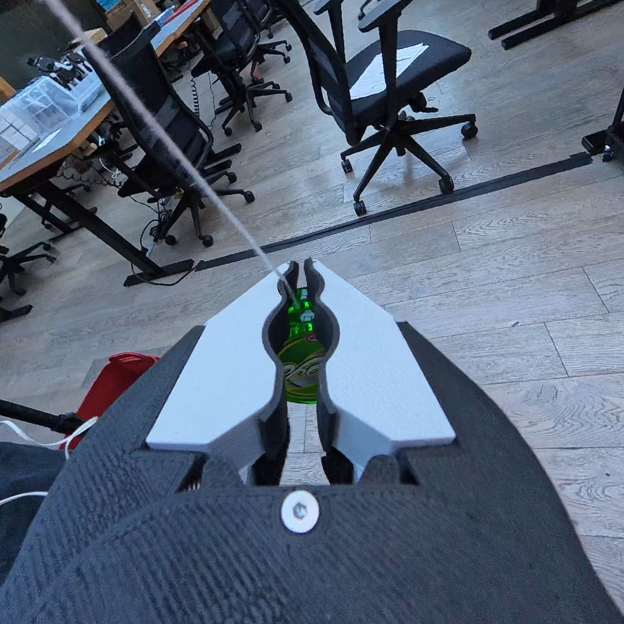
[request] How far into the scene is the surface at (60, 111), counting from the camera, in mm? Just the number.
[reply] 1419
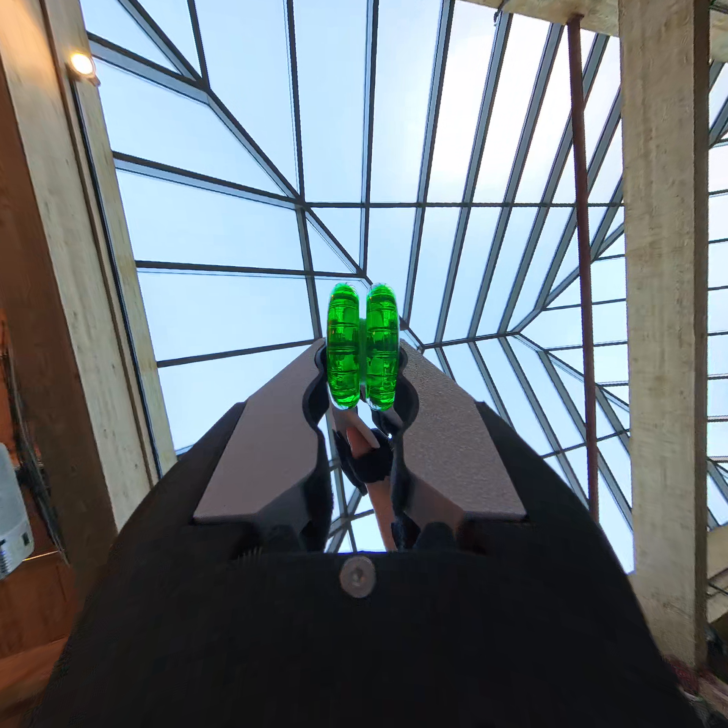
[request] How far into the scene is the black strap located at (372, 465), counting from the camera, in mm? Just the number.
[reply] 228
